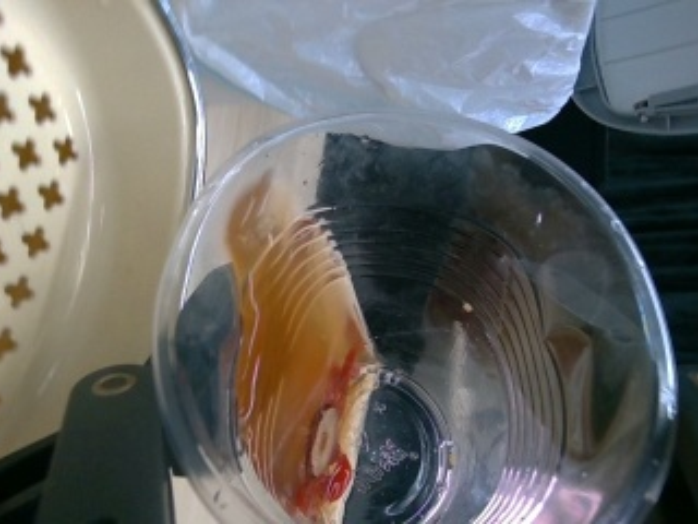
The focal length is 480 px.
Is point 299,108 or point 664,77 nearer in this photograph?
point 299,108

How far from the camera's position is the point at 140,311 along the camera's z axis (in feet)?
0.46

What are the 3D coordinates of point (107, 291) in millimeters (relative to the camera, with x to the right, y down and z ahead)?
(-73, 9, 141)

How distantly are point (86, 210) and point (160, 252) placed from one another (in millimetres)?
25

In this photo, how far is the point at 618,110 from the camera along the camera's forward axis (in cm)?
29.8

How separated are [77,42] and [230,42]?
0.11 metres

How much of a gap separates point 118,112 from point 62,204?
0.105ft

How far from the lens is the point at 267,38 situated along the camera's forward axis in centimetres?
21.3

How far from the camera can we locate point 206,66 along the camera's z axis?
0.24 meters

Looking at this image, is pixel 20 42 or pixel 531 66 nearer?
pixel 20 42

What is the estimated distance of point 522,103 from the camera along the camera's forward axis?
0.780 feet

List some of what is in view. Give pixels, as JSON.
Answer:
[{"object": "clear plastic cup", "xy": [413, 317]}, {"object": "perforated strainer", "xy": [11, 197]}]

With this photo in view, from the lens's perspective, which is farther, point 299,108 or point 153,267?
point 299,108

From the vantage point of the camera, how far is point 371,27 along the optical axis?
20.1 cm

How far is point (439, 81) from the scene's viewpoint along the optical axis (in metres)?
0.22

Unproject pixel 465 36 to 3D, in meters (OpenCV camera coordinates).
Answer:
(0.049, -0.095, 0.198)

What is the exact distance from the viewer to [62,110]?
121 millimetres
